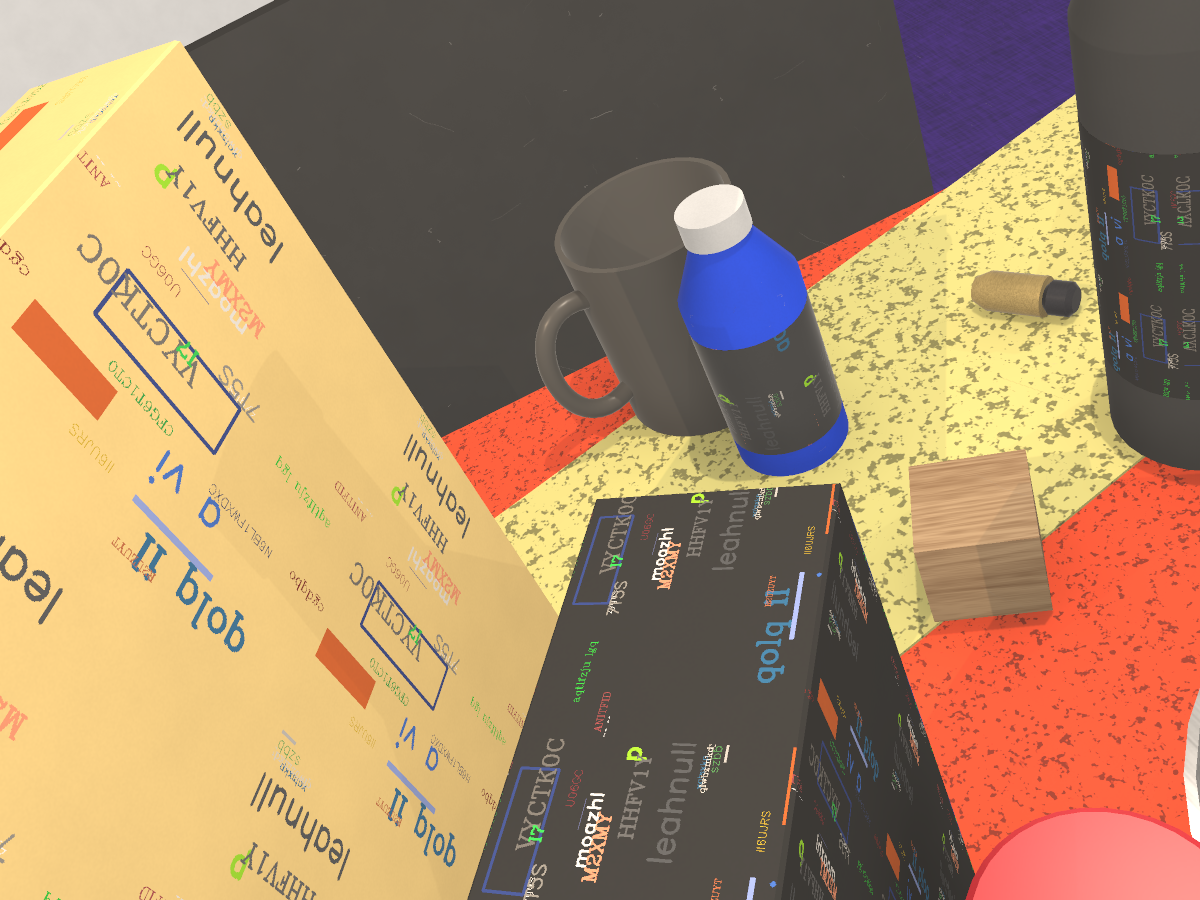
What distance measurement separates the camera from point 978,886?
0.248 meters

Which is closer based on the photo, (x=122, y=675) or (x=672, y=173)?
(x=122, y=675)

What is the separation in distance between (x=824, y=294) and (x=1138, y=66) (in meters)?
0.279

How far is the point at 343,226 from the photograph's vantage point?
0.933 m

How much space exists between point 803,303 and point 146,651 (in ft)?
1.047

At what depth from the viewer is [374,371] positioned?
13.67 inches

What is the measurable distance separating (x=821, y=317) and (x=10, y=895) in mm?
480

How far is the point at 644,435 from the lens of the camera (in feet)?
1.952

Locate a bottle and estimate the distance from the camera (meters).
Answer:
(757, 337), 0.480 meters

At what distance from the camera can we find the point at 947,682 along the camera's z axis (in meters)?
0.432

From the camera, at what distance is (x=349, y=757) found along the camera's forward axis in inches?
12.43

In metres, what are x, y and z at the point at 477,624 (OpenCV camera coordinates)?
(-0.042, 0.059, 0.386)

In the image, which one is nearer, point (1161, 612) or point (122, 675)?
point (122, 675)

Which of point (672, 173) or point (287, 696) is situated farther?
point (672, 173)

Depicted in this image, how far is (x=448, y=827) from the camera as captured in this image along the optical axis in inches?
14.04

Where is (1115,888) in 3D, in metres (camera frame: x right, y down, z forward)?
(0.108, 0.092, 0.238)

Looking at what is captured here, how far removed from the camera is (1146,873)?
23.7 centimetres

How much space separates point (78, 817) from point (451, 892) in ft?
0.489
